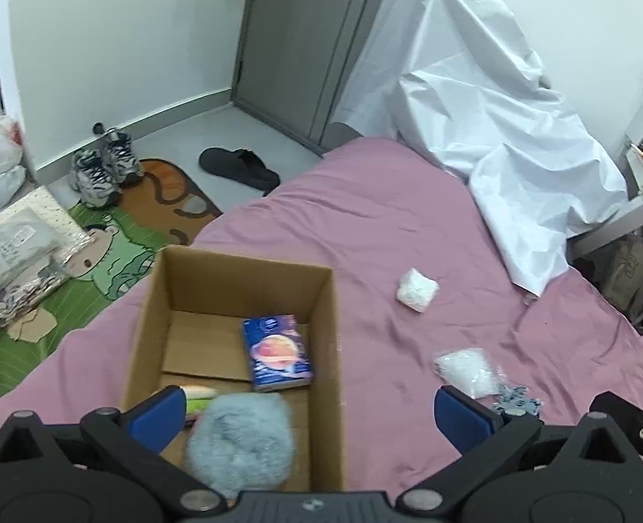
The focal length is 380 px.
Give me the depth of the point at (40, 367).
11.4 inches.
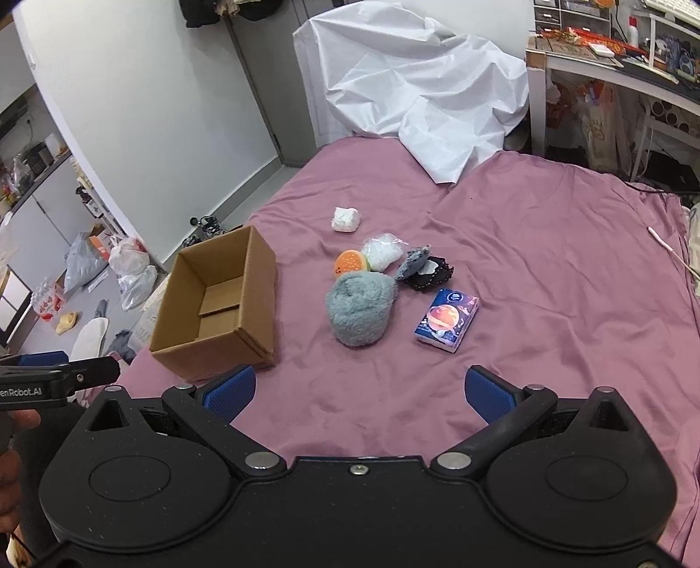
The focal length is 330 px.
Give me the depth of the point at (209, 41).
43.7 inches.
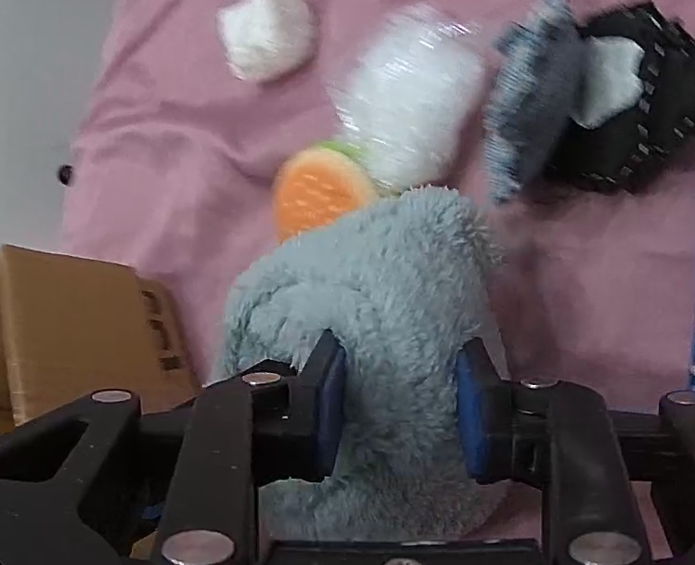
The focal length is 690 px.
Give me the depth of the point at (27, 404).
9.9 inches.
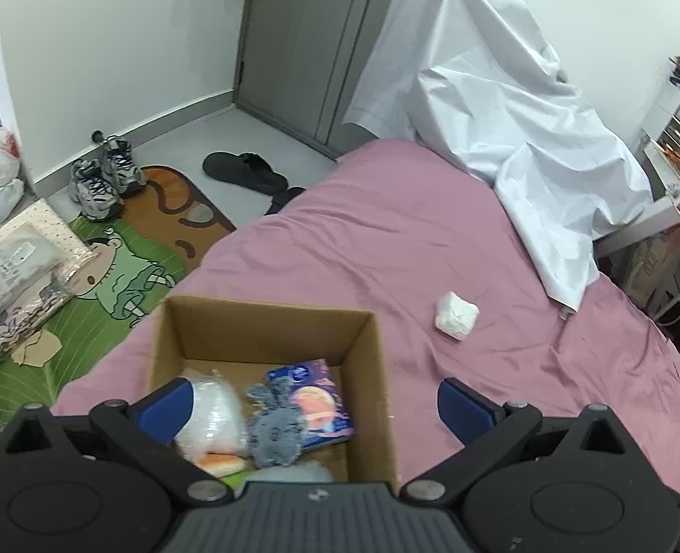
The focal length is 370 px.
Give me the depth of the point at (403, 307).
15.3 inches.
